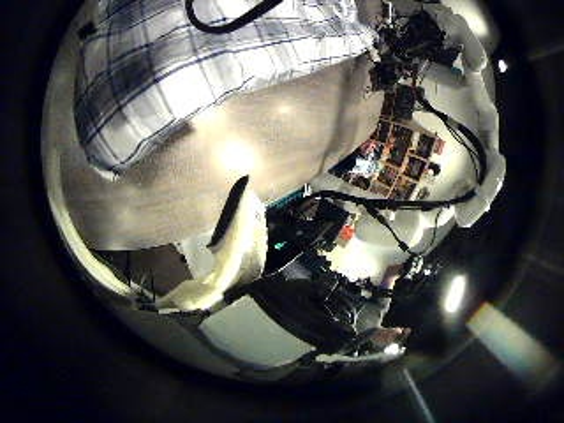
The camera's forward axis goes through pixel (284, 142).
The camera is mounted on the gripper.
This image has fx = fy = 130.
**Question:** Are the camera and the point at (200, 126) separated by more than 30 cm?
**Answer:** No.

**Question:** How far is the point at (233, 108) from where the picture was taken? Tell me briefly.
**Answer:** Close to 14.7 cm.

**Question:** need distance the point at (358, 66) to the point at (312, 76)
Tell me briefly.
**Answer:** Just about 23.4 cm.

**Question:** Depth-wise, the point at (177, 221) or the point at (312, 76): which comes first? Tell me briefly.
**Answer:** Closer: the point at (177, 221)

**Question:** distance from camera to the point at (192, 78)? Tell me briefly.
**Answer:** 7.0 cm or so.

**Question:** Depth estimate for the point at (358, 66), please. Answer in a sentence.
**Answer:** It's roughly 33.0 cm from the lens.

**Question:** Tell me the distance from the camera to the point at (346, 185). Tell me briefly.
**Answer:** Around 43.4 cm.

